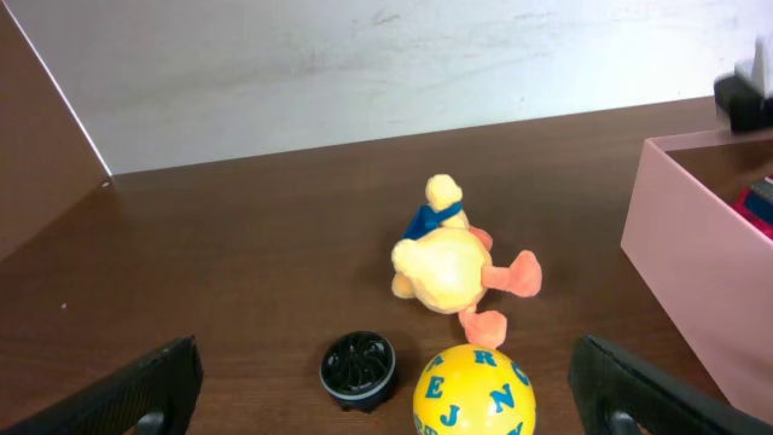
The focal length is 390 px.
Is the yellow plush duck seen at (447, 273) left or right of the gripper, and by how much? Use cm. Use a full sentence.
Lining my fingers up with the yellow plush duck seen at (447, 273) takes a sideways move of 4.3 cm to the right.

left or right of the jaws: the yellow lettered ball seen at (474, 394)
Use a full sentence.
The yellow lettered ball seen at (474, 394) lies to the gripper's right.

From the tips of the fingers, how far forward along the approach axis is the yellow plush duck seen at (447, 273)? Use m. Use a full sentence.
Along where the gripper points, the separation between its tips and the yellow plush duck seen at (447, 273) is 0.168 m.

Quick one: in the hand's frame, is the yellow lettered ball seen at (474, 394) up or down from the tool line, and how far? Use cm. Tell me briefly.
Go 10.2 cm down.

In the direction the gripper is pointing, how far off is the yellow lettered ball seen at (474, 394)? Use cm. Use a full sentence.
Depth-wise, along the approach, the yellow lettered ball seen at (474, 394) lies in front of the fingers by 7.3 cm.

